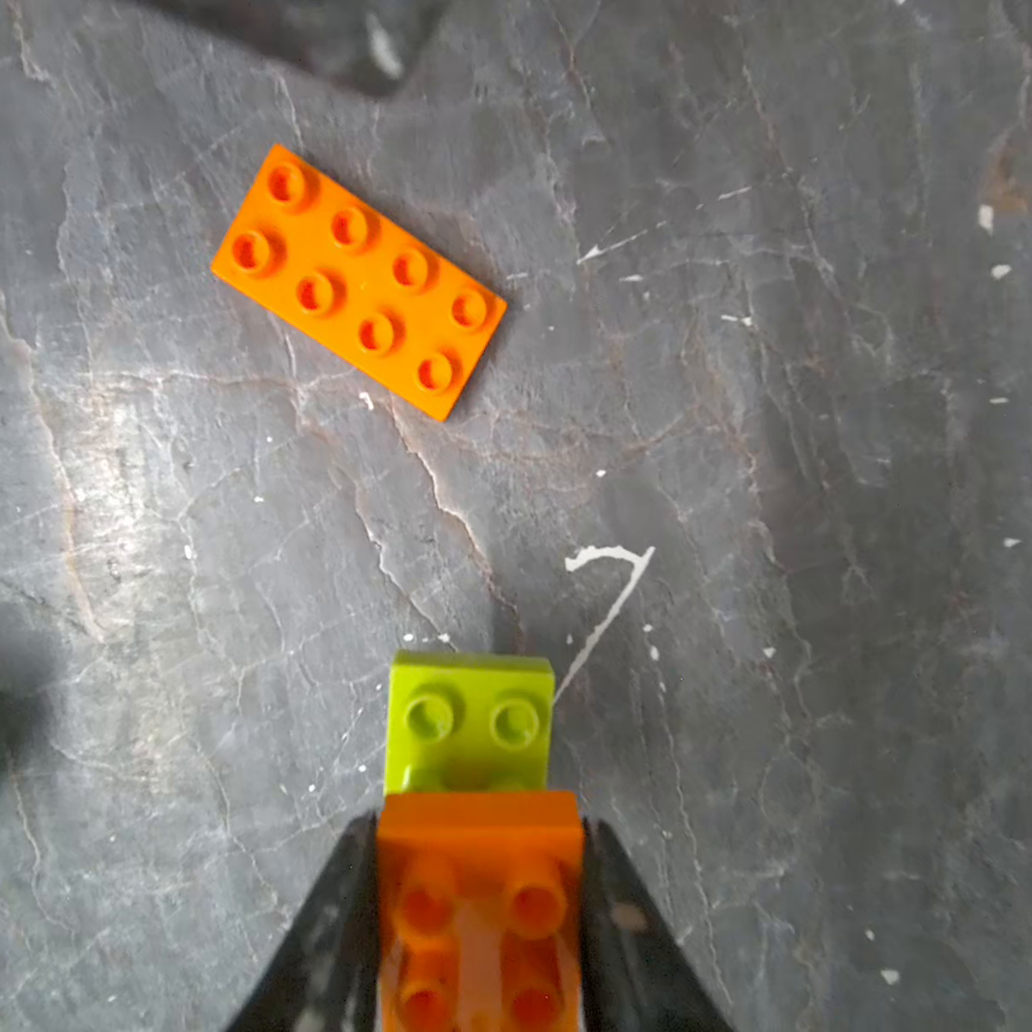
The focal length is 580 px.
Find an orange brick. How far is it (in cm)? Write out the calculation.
Pixel: (310, 255)
Edge pixels: (242, 206), (477, 361)
Size in the image = sqrt((477 - 242)^2 + (361 - 206)^2) = 282 px
Physical size: about 6.3 cm
Distance = focal length * physical size / size in the image = 580 * 6.3 / 282 = 13.0 cm
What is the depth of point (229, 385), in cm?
14.5
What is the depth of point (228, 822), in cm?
15.7
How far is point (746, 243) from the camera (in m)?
0.153
